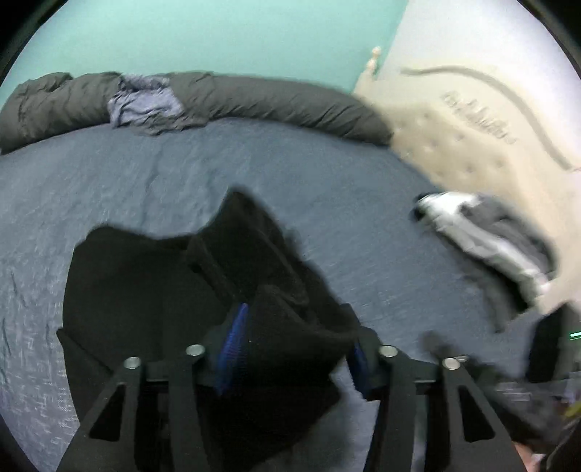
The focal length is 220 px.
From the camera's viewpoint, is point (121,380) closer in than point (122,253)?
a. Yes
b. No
a
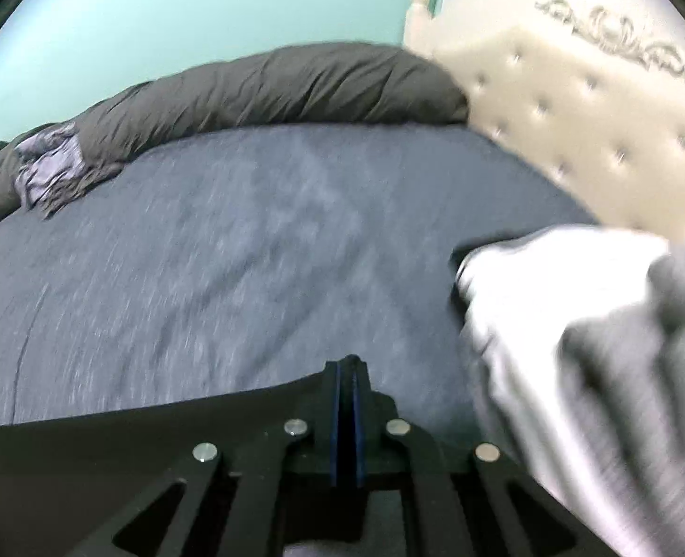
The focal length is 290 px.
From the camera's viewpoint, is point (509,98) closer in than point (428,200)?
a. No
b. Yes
a
